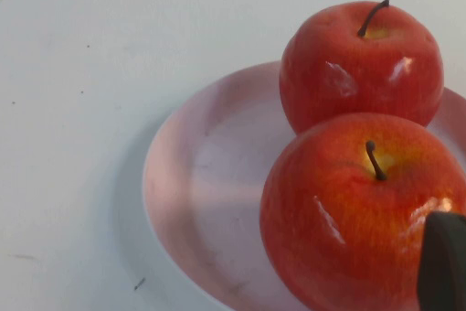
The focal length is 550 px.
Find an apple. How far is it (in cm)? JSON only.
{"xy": [345, 209], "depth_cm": 18.2}
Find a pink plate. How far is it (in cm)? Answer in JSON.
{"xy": [214, 152], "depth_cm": 29.6}
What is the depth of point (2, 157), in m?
0.298
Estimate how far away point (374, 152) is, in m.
0.195
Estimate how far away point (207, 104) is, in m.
0.310
